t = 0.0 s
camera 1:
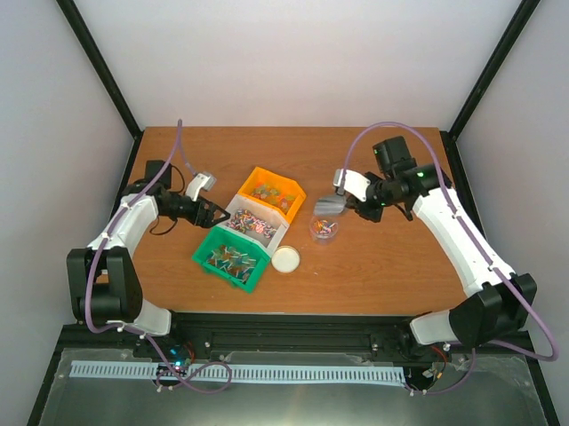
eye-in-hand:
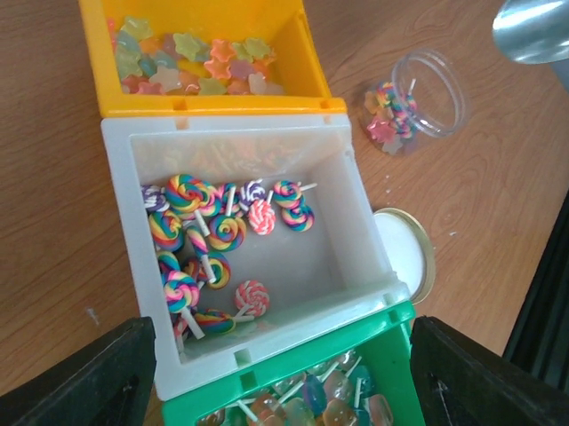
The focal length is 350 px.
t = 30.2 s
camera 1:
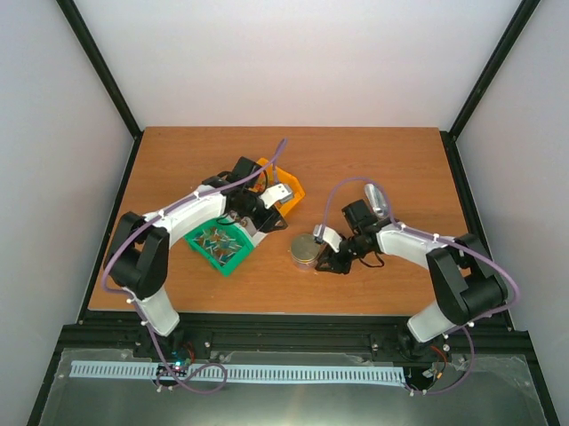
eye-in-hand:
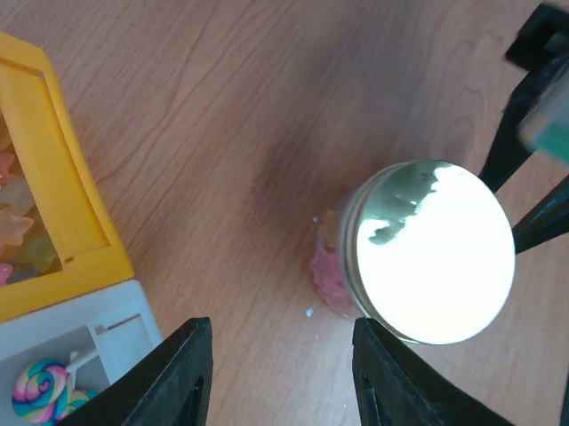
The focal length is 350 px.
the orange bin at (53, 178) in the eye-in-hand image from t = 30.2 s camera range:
15 cm.
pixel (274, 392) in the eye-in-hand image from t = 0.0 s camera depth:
21 cm.
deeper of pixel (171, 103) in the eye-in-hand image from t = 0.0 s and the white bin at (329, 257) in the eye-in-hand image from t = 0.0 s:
The white bin at (329, 257) in the eye-in-hand image from t = 0.0 s.
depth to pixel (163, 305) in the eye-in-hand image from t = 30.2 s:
18 cm.
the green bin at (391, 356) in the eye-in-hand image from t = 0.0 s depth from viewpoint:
24 cm.
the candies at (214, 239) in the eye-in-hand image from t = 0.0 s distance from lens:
23 cm.
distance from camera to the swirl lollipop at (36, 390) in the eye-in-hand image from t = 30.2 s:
15 cm.
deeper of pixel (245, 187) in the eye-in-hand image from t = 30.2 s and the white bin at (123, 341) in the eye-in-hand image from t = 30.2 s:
Pixel (245, 187) in the eye-in-hand image from t = 30.2 s.
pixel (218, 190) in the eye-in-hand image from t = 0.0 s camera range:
24 cm.
